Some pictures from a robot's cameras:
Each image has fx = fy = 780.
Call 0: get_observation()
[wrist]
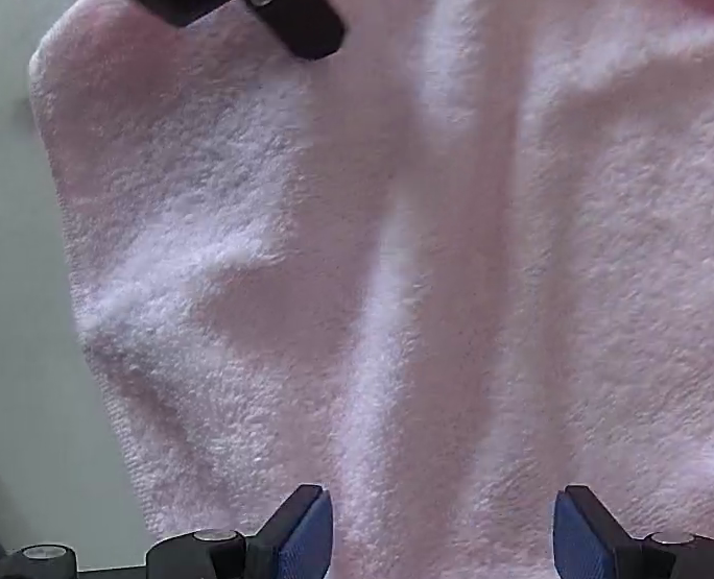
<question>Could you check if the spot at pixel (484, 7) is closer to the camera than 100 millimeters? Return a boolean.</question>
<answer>False</answer>
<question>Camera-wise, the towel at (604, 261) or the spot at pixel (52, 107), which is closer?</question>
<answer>The towel at (604, 261)</answer>
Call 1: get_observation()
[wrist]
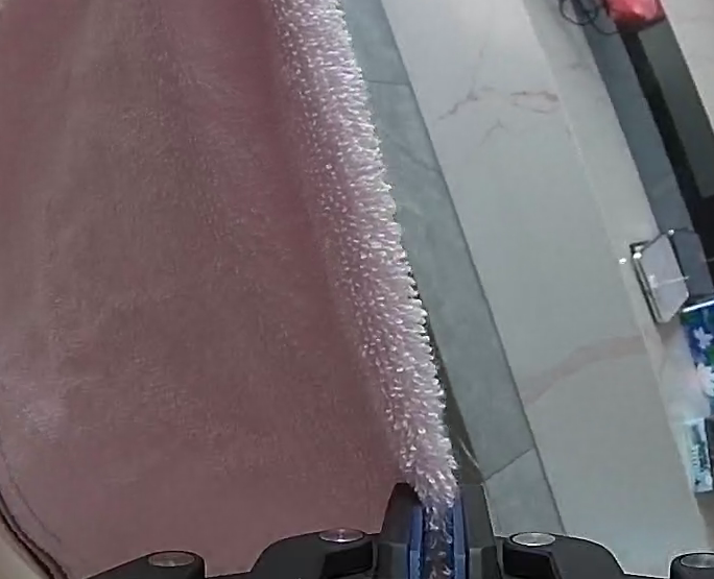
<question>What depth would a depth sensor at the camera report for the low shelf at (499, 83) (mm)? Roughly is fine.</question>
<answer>1478 millimeters</answer>
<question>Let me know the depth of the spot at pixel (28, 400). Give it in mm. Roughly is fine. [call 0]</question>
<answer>235 millimeters</answer>
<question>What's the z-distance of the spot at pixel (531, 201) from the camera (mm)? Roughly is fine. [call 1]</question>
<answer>1476 millimeters</answer>
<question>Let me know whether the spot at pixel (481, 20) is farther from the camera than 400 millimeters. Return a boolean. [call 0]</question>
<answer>False</answer>
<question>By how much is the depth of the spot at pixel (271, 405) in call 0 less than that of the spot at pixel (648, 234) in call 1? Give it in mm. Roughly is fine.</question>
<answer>1286 millimeters</answer>
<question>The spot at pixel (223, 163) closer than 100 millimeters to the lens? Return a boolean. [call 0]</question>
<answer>False</answer>
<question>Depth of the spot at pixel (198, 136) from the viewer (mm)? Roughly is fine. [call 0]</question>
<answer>233 millimeters</answer>
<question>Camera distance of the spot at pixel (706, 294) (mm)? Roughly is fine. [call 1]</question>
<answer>1532 millimeters</answer>
